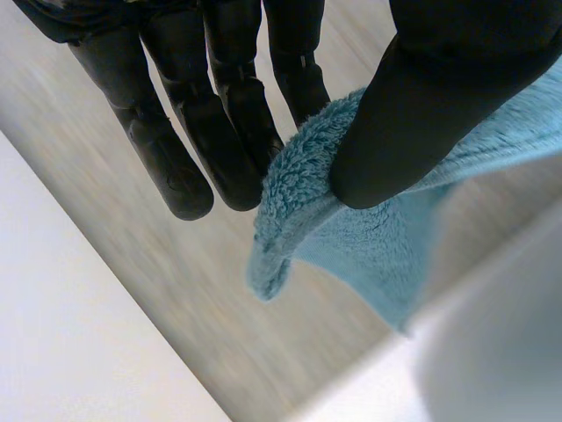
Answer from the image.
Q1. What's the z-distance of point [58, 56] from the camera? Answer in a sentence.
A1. From the viewpoint of this photo, point [58, 56] is 59.5 cm away.

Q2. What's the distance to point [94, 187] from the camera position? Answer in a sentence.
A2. From where the picture was taken, point [94, 187] is about 60.1 cm away.

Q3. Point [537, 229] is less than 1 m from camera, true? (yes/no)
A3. Yes

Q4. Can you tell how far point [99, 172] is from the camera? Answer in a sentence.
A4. Point [99, 172] is at a depth of 59.9 cm.

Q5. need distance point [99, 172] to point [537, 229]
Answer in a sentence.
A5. The segment joining point [99, 172] and point [537, 229] has a length of 74.6 cm.

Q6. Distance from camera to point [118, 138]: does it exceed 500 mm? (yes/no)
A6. Yes

